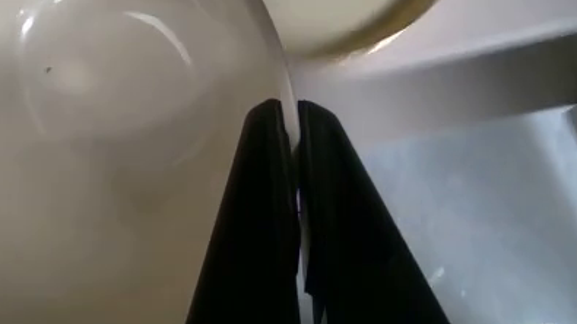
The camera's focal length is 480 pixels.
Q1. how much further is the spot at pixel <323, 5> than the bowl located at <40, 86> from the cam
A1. Roughly 72 millimetres farther from the camera.

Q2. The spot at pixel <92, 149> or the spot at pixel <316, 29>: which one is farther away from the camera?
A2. The spot at pixel <316, 29> is further away.

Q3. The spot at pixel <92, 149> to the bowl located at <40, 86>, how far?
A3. They're about 30 millimetres apart.

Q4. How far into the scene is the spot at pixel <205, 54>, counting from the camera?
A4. It's roughly 152 millimetres from the lens.

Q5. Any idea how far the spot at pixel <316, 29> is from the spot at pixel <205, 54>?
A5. Roughly 101 millimetres.

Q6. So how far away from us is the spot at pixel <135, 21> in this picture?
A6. The spot at pixel <135, 21> sits about 158 millimetres away.

